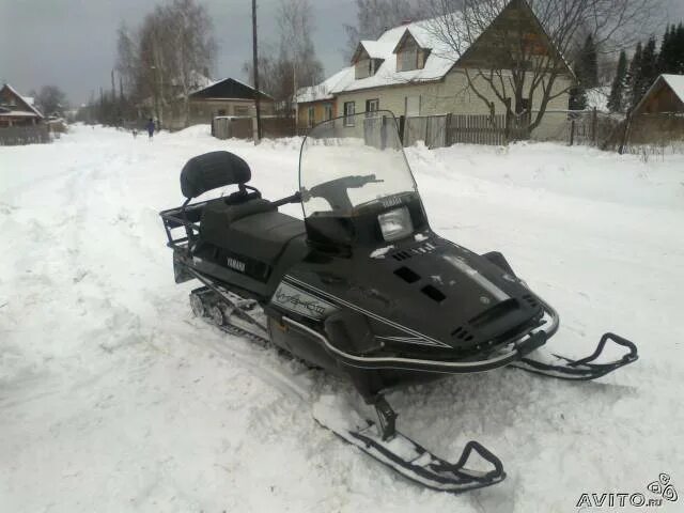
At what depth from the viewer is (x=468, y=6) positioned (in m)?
15.1

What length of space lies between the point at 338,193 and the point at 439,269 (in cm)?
76

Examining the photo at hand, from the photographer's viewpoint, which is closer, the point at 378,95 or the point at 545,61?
the point at 545,61

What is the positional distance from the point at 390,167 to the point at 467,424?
1.57m

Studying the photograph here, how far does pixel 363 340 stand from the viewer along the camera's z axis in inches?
98.8

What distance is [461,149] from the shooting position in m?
14.3

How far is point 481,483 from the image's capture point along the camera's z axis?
2.16 meters

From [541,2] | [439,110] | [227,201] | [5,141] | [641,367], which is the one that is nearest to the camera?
[641,367]

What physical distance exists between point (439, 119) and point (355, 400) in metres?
14.7

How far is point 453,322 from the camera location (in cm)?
240

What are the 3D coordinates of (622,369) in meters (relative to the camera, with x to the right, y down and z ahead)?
(1.72, 0.69, 3.10)

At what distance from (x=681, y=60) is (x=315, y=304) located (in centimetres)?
4223

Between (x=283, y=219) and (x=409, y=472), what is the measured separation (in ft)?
6.73

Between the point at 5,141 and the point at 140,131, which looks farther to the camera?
the point at 140,131

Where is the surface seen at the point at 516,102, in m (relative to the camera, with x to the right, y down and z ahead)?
(5.28, -4.67, 15.26)

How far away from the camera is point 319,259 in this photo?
115 inches

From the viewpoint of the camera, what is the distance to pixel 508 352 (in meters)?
2.43

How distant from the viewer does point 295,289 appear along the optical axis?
2.95m

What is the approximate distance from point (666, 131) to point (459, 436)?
13.4 metres

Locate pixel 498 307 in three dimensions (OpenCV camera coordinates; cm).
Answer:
(79, 26, 254)

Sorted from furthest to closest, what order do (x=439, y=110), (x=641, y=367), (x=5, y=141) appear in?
1. (x=5, y=141)
2. (x=439, y=110)
3. (x=641, y=367)

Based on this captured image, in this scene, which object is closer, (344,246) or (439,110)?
(344,246)

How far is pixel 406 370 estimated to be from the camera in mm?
2465
